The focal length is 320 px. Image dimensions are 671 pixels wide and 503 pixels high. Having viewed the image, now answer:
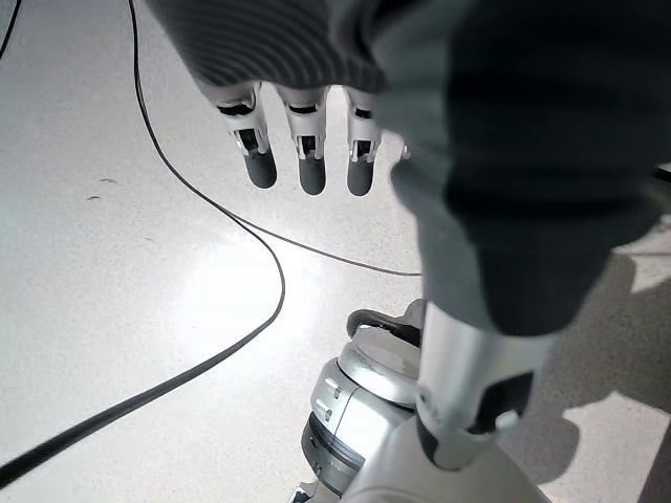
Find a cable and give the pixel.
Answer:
[212, 362]

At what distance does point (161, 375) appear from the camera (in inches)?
25.26

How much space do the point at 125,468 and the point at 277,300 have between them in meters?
0.471

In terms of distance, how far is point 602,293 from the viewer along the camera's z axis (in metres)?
0.520

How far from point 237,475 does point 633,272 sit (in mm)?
755

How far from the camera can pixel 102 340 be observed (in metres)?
0.669

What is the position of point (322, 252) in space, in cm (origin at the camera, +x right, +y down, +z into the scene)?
(-1.4, -4.5, 58.4)

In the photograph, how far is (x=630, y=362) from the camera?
1.660 feet

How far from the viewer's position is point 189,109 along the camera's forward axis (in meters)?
0.627

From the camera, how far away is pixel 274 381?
59.8cm

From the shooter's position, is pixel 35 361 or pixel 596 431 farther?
pixel 35 361

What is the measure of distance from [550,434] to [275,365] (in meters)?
0.474

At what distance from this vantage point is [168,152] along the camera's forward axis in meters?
0.636

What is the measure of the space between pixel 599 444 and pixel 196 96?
0.916 metres

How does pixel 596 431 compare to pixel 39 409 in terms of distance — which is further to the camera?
pixel 39 409

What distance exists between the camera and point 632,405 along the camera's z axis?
0.503 metres

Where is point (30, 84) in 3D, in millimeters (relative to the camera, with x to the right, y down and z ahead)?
(-642, -412, 702)
